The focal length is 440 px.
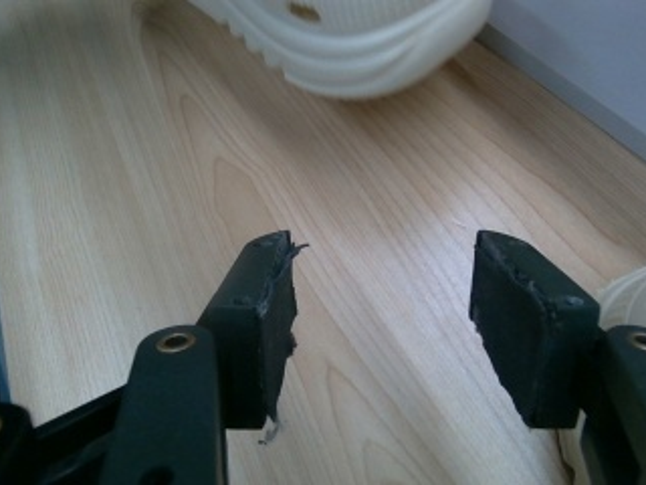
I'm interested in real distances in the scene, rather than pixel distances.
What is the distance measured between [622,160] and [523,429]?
0.129 metres

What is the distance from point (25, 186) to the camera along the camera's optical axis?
10.16 inches

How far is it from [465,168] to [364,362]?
0.102 meters

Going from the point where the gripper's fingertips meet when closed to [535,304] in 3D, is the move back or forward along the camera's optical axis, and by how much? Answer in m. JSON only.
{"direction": "back", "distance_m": 0.039}

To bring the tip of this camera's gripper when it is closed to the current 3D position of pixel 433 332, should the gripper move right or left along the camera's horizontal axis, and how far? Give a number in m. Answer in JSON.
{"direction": "right", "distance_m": 0.029}

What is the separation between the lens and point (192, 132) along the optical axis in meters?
0.252

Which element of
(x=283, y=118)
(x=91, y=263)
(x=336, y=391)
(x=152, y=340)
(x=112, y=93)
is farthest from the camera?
(x=112, y=93)

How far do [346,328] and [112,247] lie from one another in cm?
12.7

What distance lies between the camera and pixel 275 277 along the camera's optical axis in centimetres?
8.4

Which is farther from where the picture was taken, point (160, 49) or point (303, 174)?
point (160, 49)

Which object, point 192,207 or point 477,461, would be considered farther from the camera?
point 192,207

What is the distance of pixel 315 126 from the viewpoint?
0.236 m

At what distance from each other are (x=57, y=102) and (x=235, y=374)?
286 mm

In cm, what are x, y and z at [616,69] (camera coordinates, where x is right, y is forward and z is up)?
(14.3, 20.4, 8.4)

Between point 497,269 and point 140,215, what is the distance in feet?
0.638

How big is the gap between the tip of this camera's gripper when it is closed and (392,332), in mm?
73

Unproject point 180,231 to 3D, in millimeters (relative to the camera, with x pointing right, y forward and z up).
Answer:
(-70, 221, 5)

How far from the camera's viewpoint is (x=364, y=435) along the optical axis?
0.161 m

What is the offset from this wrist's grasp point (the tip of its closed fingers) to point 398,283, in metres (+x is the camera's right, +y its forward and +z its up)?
(0.017, 0.074, -0.011)

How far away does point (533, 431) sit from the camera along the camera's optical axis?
0.491 ft

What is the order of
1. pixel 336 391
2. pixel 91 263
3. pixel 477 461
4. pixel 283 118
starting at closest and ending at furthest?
pixel 477 461 < pixel 336 391 < pixel 91 263 < pixel 283 118

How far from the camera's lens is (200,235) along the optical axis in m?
0.218

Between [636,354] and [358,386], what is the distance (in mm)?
119

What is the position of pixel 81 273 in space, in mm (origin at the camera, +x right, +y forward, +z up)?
(-118, 221, -15)

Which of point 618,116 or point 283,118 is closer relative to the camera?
point 618,116

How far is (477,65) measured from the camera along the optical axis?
234mm

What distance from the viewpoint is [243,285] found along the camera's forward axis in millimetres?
80
